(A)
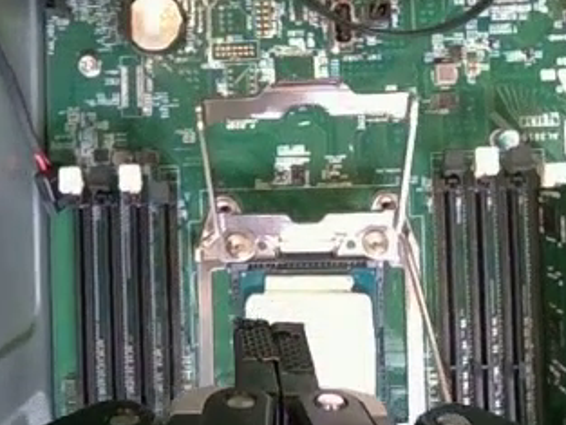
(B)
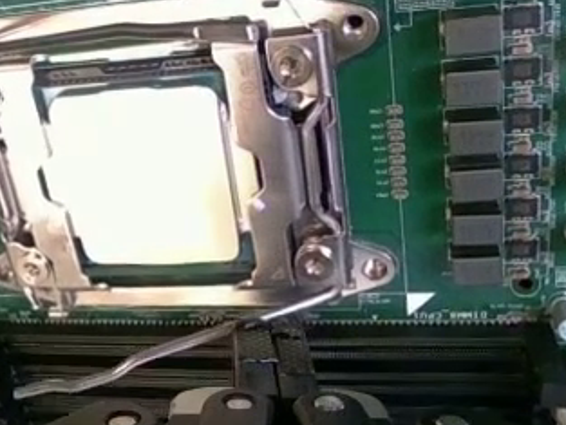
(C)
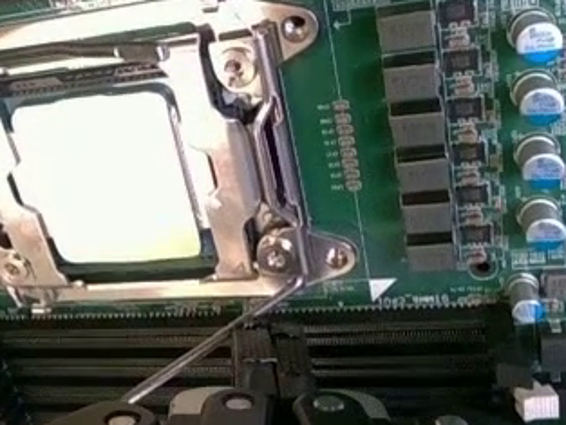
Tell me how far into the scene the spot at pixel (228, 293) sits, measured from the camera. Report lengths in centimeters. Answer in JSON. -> {"estimate_cm": 17.7}
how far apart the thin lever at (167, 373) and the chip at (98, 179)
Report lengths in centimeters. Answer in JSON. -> {"estimate_cm": 5.6}
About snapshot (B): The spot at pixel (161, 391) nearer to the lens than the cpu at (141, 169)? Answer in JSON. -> {"estimate": false}
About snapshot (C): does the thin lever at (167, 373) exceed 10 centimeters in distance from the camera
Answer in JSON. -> {"estimate": true}
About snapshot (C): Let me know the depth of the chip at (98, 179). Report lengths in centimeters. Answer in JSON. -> {"estimate_cm": 15.8}
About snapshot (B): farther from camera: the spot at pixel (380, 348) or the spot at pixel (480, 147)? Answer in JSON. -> {"estimate": "spot at pixel (380, 348)"}
